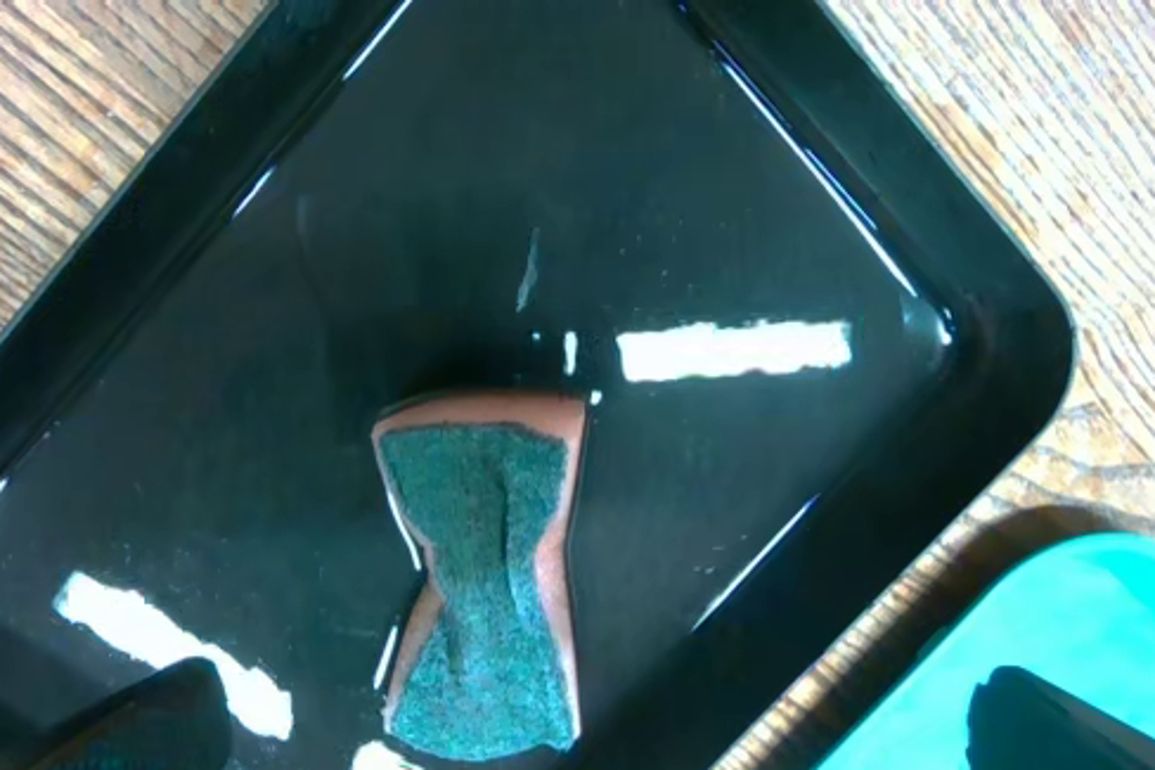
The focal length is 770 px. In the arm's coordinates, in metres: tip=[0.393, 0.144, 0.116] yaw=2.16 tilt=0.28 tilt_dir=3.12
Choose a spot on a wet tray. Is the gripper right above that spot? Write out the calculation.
Wet tray: pixel (611, 202)
Spot straight below the gripper: (537, 496)
Error right in the image ≈ 0.022 m
Error up in the image ≈ 0.067 m
Image right, in the arm's axes = (cos(yaw), sin(yaw)) = (cos(2.16), sin(2.16)) = (-0.556, 0.831)
Image up, in the arm's axes = (-sin(yaw), cos(yaw)) = (-0.831, -0.556)
Move = error right × image right + error up × image up = 0.022 × (-0.556, 0.831) + 0.067 × (-0.831, -0.556) = (-0.068, -0.019) m
New position = tip + move = (0.393, 0.144) + (-0.068, -0.019) = (0.325, 0.125) m
Length of the move = √((-0.068)² + (-0.019)²) = 0.071 m
Lined up (within 0.02 m)? 0.071 ≥ 0.02, so no
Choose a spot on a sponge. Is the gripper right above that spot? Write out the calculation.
Sponge: pixel (474, 448)
Spot straight below the gripper: (537, 496)
Error right in the image ≈ -0.014 m
Error up in the image ≈ 0.012 m
Image right, in the arm's axes = (cos(yaw), sin(yaw)) = (cos(2.16), sin(2.16)) = (-0.556, 0.831)
Image up, in the arm's axes = (-sin(yaw), cos(yaw)) = (-0.831, -0.556)
Move = error right × image right + error up × image up = -0.014 × (-0.556, 0.831) + 0.012 × (-0.831, -0.556) = (-0.002, -0.018) m
New position = tip + move = (0.393, 0.144) + (-0.002, -0.018) = (0.391, 0.126) m
Length of the move = √((-0.002)² + (-0.018)²) = 0.018 m
Lined up (within 0.02 m)? 0.018 < 0.02, so yes
